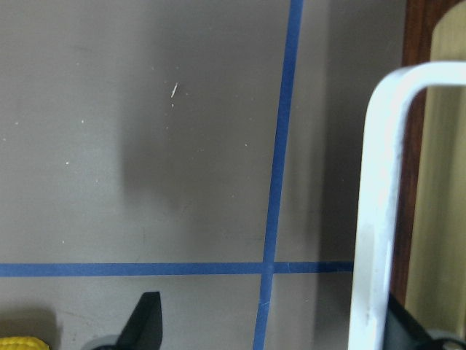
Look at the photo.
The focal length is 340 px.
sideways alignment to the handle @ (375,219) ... Right: 1.7in.
